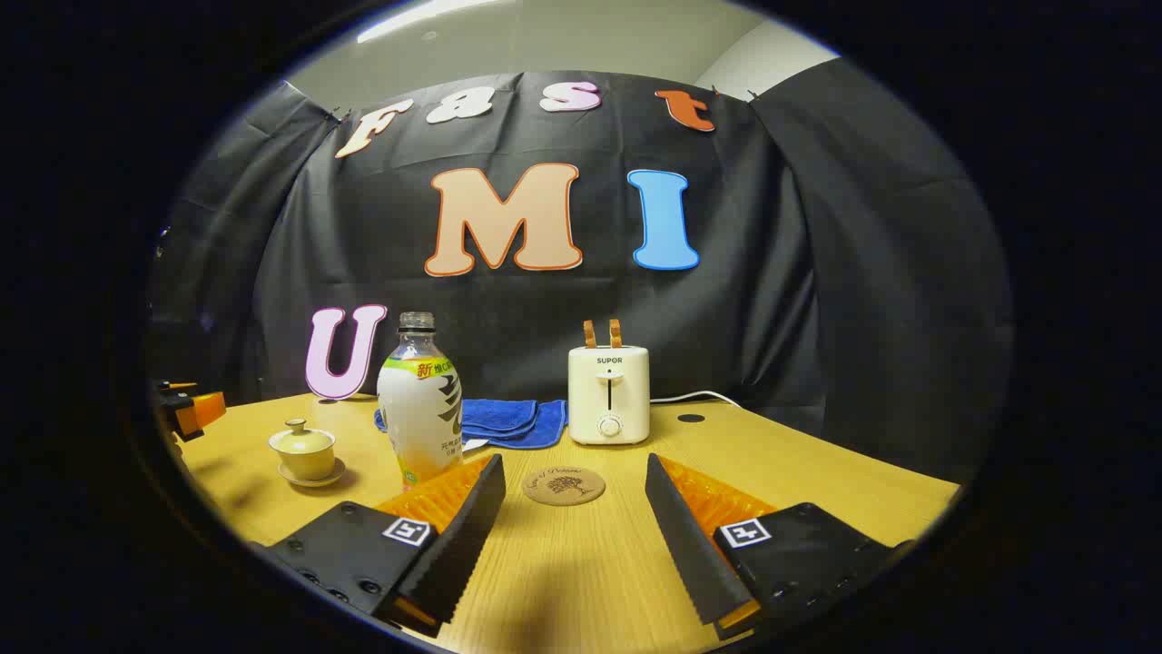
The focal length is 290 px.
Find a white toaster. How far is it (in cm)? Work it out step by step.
Pixel: (608, 393)
Edges: (568, 395), (649, 395)
Size in pixels = 649 - 568 = 81 px
Real size ≈ 12.0 cm
Distance = focal length · real size / size in pixels = 290 · 12.0 / 81 = 43.0 cm
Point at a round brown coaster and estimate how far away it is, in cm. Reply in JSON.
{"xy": [564, 484], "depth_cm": 28.6}
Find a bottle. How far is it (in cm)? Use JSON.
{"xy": [418, 401], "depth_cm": 15.8}
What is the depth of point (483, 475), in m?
0.115
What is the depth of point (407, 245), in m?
0.601
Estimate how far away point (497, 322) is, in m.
0.634
